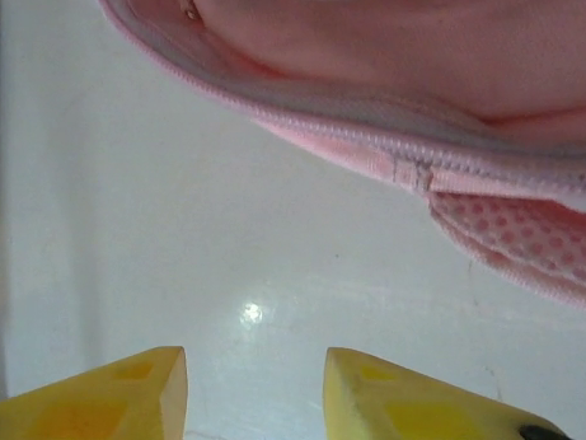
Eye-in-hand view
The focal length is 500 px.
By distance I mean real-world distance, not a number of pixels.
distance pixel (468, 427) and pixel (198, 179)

Approx. 17.1 centimeters

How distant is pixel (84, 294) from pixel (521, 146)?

Approx. 25.4 centimeters

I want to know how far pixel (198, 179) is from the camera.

Approx. 22.1 centimeters

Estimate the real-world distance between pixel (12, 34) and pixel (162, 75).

Approx. 11.9 centimeters

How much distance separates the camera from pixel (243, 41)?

Approx. 17.2 centimeters

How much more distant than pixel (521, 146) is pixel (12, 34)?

Approx. 12.8 centimeters

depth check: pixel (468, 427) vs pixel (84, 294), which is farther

Pixel (84, 294)

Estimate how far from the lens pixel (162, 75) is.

Approx. 21.5 centimeters

